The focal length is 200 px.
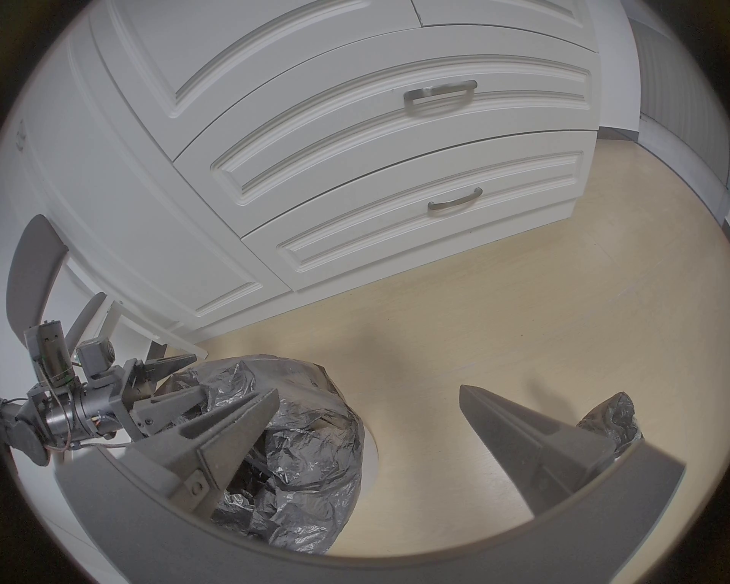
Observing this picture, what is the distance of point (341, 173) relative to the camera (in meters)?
0.27

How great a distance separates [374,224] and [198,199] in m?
0.32

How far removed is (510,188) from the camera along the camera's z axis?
30.8cm

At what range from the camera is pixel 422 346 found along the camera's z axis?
0.37 metres

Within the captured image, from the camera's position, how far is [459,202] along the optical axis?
31.1 centimetres

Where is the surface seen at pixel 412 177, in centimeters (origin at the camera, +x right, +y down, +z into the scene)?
(7.8, -18.6, 28.6)

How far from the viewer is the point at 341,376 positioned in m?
0.40

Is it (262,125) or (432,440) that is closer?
(262,125)

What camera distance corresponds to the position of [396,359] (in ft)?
1.24

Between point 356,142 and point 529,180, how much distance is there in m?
0.34

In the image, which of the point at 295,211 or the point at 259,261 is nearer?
the point at 295,211

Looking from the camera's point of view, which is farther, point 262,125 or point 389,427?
point 389,427

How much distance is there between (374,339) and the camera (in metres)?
0.42

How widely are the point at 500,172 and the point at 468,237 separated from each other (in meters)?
0.16

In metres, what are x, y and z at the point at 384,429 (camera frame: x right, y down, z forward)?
(0.036, 0.249, 0.314)

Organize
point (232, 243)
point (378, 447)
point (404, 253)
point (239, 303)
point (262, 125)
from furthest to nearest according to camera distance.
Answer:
point (239, 303) > point (404, 253) > point (232, 243) > point (378, 447) > point (262, 125)

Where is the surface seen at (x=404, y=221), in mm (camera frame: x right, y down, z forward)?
(74, -134, 353)

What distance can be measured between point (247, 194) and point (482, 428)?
38.2 centimetres

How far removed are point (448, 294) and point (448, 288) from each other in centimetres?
1.8

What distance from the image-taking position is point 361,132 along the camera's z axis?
8.89 inches

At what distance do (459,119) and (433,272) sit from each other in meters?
0.32

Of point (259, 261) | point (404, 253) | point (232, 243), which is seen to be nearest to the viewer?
point (232, 243)

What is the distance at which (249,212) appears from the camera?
29.2cm
